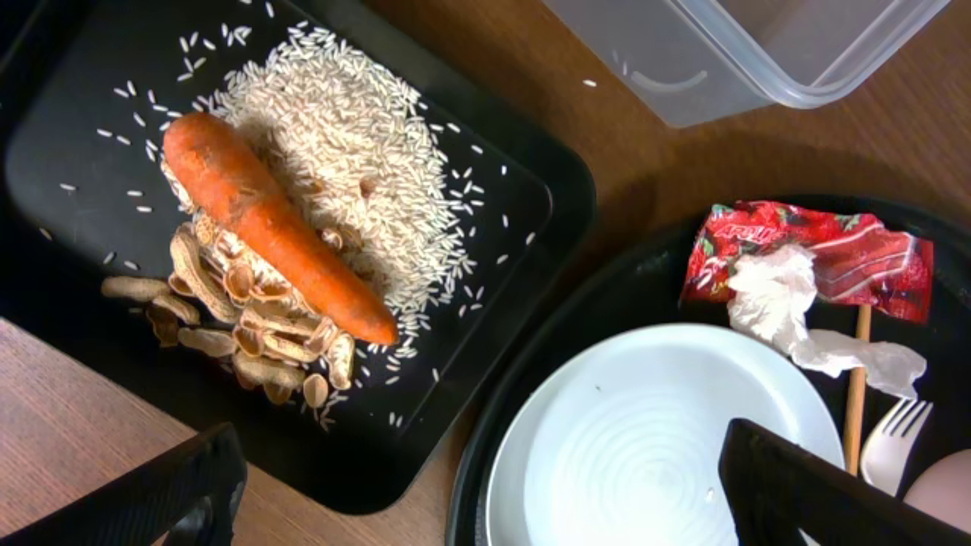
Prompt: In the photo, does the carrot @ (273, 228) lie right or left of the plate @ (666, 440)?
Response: left

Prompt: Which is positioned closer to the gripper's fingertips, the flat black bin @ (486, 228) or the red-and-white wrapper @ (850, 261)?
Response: flat black bin

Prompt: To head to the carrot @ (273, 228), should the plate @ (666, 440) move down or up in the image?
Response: up

